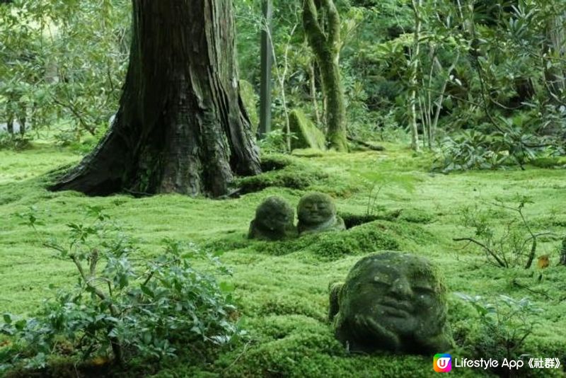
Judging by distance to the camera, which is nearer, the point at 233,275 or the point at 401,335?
the point at 401,335

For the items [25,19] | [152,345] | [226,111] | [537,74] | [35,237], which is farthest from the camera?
[25,19]

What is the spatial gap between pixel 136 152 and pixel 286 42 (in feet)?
29.1

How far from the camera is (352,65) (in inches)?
813

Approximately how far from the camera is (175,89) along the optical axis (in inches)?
300

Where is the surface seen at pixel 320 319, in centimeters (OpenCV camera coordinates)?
(17, 61, 356)

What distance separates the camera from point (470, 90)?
4.89 meters

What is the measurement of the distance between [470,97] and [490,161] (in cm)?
68

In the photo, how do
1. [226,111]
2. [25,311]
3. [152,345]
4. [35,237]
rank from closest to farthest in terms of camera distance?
1. [152,345]
2. [25,311]
3. [35,237]
4. [226,111]

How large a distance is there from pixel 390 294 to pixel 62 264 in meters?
2.67

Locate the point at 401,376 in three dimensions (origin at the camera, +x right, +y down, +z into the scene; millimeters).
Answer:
(460, 727, 2947)

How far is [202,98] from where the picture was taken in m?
7.70

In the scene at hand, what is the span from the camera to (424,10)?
5547mm

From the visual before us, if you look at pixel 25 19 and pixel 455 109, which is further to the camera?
pixel 25 19

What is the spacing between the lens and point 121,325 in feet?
9.41

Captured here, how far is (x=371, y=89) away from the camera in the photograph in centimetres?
2047

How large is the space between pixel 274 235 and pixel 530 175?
5.06 metres

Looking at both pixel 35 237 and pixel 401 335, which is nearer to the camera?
pixel 401 335

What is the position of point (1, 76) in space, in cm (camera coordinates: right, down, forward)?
(-490, -196, 1320)

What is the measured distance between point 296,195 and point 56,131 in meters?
10.6

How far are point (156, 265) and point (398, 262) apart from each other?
0.98 m

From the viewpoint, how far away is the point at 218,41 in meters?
7.78

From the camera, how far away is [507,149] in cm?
521
